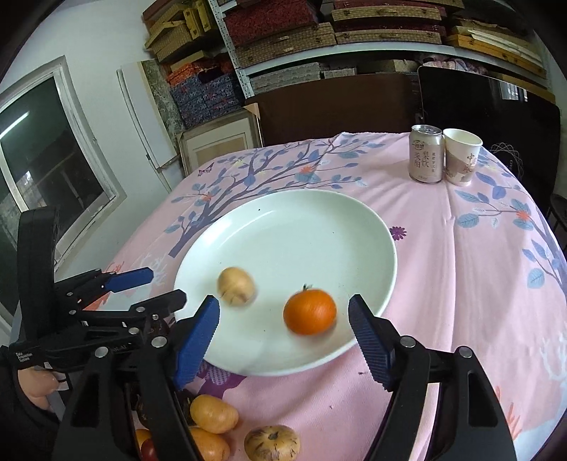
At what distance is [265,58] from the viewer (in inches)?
32.96

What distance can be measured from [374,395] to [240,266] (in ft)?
0.712

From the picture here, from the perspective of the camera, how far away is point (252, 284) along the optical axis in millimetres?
234

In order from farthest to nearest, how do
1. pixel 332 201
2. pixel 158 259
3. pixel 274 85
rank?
1. pixel 274 85
2. pixel 158 259
3. pixel 332 201

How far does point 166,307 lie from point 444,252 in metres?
0.290

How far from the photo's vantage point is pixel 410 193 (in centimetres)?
30.0

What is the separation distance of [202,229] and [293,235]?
188 millimetres

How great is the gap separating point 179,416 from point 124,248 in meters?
0.516

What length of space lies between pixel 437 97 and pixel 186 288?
3.671 ft

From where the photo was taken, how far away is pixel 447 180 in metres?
0.292

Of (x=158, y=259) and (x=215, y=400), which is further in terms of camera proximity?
(x=158, y=259)

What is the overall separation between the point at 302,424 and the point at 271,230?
24.6cm

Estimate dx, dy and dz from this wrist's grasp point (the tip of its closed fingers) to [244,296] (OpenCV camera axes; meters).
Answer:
(-0.044, 0.021, 0.096)

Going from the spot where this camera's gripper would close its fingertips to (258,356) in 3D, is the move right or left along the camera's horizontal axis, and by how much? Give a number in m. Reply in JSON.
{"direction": "left", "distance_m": 0.026}

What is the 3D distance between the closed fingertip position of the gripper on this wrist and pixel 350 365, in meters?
0.095

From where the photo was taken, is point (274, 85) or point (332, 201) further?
point (274, 85)

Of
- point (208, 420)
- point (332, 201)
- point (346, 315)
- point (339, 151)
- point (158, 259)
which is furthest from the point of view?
point (339, 151)

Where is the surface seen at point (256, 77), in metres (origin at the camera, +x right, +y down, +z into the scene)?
(-0.163, -0.932, 0.972)

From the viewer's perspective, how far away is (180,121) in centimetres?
132.5

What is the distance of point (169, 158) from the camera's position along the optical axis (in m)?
1.328

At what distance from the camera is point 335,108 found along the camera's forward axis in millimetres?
930

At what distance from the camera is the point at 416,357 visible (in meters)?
0.063

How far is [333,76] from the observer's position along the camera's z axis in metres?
0.866

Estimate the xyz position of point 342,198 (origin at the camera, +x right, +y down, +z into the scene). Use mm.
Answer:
(76, -58, 281)

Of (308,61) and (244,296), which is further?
(308,61)

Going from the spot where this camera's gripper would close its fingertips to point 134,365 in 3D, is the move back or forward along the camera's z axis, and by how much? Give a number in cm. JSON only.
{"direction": "back", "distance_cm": 6.7}

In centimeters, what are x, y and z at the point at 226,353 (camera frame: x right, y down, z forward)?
(-5.6, 10.6, 18.4)
